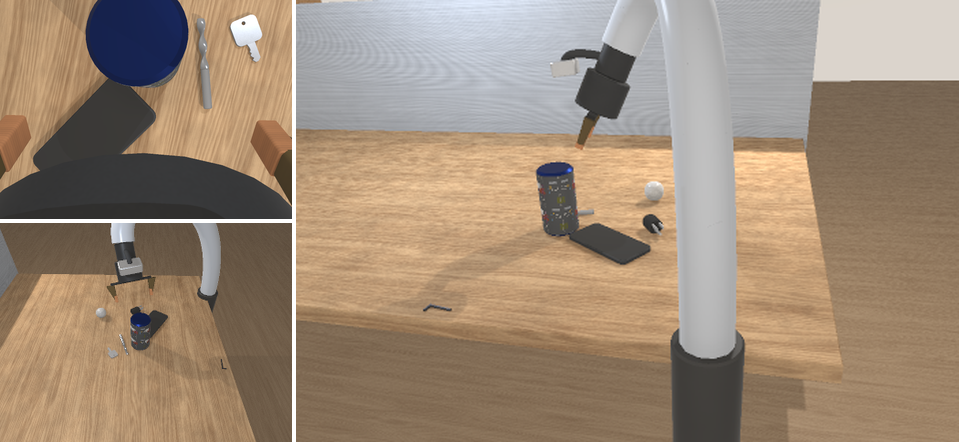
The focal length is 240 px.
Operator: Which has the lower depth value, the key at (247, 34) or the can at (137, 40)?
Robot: can
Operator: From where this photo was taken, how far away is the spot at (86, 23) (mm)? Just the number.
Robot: 275
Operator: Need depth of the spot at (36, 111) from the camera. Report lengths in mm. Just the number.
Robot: 290
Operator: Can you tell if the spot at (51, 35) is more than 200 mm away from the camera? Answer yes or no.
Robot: yes
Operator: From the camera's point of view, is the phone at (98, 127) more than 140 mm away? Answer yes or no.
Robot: yes
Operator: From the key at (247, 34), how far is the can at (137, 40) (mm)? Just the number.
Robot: 158
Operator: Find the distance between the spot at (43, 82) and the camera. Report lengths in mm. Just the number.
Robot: 286
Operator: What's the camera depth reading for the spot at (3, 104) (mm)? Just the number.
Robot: 293
